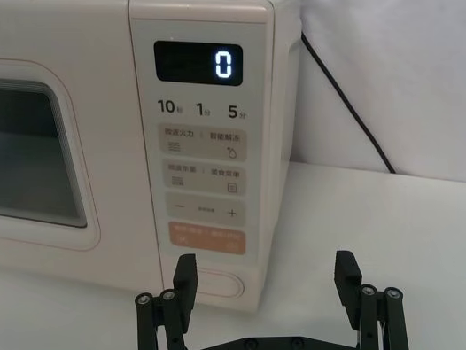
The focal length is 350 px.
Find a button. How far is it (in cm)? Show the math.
Location: (183, 206)
Edge pixels: (166, 204), (244, 214)
Span in the image = sqrt((244 - 166)^2 + (214 - 204)^2) = 79 px
Real span ≈ 5.7 cm
Distance = focal length * real span / span in the image = 350 * 5.7 / 79 = 25.3 cm
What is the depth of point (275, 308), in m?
0.313
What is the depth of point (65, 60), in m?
0.217
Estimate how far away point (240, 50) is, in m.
0.193
